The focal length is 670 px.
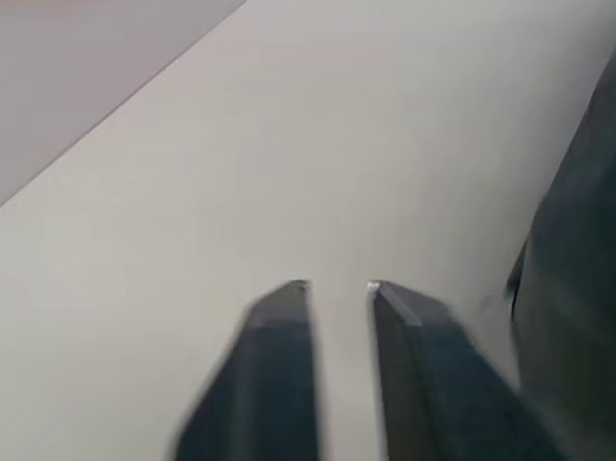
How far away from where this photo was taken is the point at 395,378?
0.254 ft

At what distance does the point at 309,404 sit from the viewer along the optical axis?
6.5 cm

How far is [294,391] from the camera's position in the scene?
0.067m

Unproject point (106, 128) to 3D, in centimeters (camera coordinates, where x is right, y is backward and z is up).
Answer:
(-8.7, -28.5, 4.4)

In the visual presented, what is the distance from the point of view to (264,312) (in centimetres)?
8.4

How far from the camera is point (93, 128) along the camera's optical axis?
28.7 centimetres

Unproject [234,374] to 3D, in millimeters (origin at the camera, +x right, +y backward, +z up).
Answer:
(-8, -72, -16)

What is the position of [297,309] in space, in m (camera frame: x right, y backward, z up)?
(-0.001, -0.083, -0.010)

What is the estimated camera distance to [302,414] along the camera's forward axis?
0.211 ft

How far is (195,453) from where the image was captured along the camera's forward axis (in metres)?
0.064

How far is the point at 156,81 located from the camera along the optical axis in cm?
30.5

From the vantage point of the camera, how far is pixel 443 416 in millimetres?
64
